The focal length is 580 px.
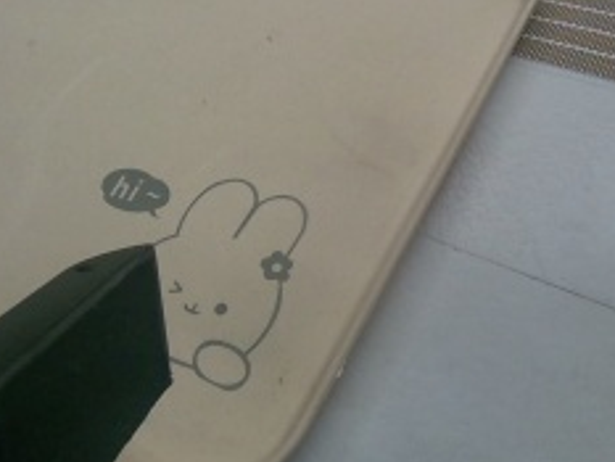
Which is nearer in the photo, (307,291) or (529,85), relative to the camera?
(307,291)

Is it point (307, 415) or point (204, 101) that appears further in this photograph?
point (204, 101)

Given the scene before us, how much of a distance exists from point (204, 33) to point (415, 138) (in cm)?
12.3

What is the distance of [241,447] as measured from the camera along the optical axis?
0.18 m

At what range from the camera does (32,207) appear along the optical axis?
24.8 centimetres

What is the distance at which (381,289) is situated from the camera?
0.19m

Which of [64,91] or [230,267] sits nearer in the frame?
[230,267]

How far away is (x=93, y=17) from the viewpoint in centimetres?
30.7

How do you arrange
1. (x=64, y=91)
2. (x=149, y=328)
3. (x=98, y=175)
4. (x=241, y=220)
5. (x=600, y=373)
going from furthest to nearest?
(x=64, y=91) > (x=98, y=175) > (x=241, y=220) > (x=600, y=373) > (x=149, y=328)

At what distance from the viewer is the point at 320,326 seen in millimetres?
192

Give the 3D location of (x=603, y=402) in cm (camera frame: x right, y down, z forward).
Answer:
(8.8, 5.1, 16.0)

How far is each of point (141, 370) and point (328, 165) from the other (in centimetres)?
15.0

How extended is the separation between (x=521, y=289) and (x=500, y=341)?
0.066ft

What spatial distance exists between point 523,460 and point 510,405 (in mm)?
16

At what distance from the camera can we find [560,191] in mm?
197

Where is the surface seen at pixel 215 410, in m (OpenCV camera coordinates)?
(-0.028, 0.056, 0.186)

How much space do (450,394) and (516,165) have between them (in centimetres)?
9.0

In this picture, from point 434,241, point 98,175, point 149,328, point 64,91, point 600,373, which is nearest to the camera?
point 149,328

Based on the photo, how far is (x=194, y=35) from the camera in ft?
0.93

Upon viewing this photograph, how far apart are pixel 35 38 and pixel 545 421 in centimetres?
29.3

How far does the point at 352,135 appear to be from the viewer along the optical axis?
9.05 inches

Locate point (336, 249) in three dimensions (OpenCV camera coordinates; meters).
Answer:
(0.011, 0.007, 0.205)

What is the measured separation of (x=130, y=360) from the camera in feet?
0.27
